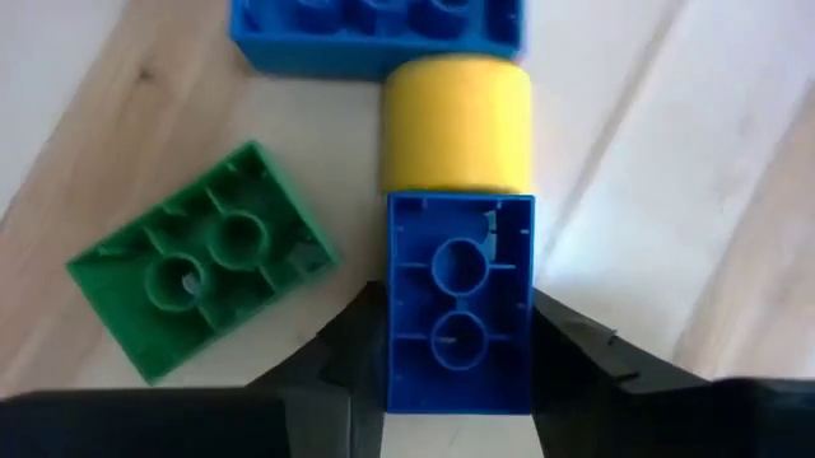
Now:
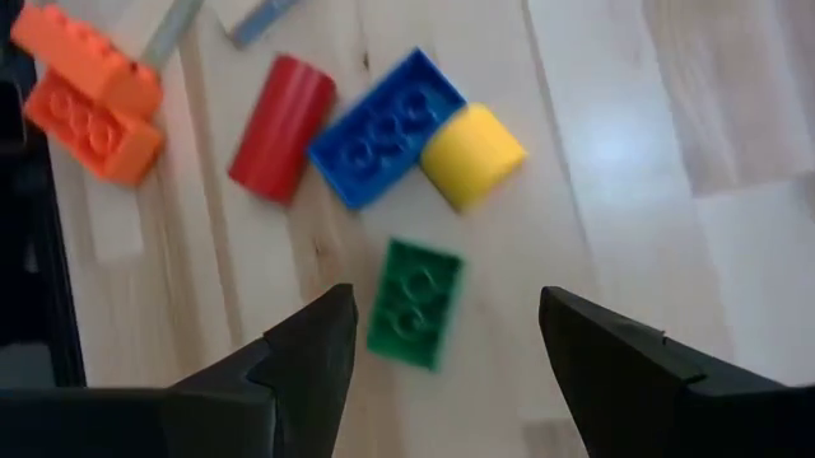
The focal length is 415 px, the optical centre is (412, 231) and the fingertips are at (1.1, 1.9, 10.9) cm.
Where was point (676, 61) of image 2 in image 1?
[756, 238]
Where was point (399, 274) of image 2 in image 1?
[221, 201]
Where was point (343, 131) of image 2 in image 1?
out of view
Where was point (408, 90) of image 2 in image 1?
out of view
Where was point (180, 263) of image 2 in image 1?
out of view
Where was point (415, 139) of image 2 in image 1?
[411, 40]
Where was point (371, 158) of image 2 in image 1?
[329, 5]
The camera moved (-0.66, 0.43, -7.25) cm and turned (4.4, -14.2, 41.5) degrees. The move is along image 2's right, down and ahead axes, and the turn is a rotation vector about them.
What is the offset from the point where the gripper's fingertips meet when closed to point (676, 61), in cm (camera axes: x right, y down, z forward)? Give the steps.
Same point in image 1: (756, 238)
Lens distortion: small
Corrected for the turn = (756, 238) rotated by (-4.4, 14.2, -41.5) degrees = (857, -56)
Shift in x = 857 − 676 = 181 px
Pixels from centre = 857 − 412 = 445 px
Depth = (focal length × move right − pixels from centre × move ahead) / shift = (415 × (-0.66) − 445 × (-7.25)) / 181 = (-273.9 − (-3226.25)) / 181 = 2952.35 / 181 = 16.3 cm
Right of the camera ≈ 10.5 cm
Down from the camera ≈ -6.8 cm
From the fingertips = (right, down, depth) − fingertips = (10.5, -6.8, 16.3) − (1.1, 1.9, 10.9) = (9.4, -8.7, 5.4) cm
Between the fingers? no
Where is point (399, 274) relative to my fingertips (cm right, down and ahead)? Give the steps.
Same point in image 1: (221, 201)
Lens distortion: small
Corrected for the turn = (221, 201) rotated by (-4.4, 14.2, -41.5) degrees = (362, 322)
Shift in y = 322 − 274 = 48 px
Pixels from centre = 322 − 231 = 91 px
Depth = (focal length × move down − pixels from centre × move ahead) / shift = (415 × 0.43 − 91 × (-7.25)) / 48 = (178.45 − (-659.75)) / 48 = 838.2 / 48 = 17.5 cm
Right of the camera = (x − centre x) × depth / focal length = (399 − 412) × 17.5 / 415 = -0.5 cm
Down from the camera = (y − centre y) × depth / focal length = (274 − 231) × 17.5 / 415 = 1.8 cm
From the fingertips = (right, down, depth) − fingertips = (-0.5, 1.8, 17.5) − (1.1, 1.9, 10.9) = (-1.6, -0.1, 6.6) cm
Between the fingers? no
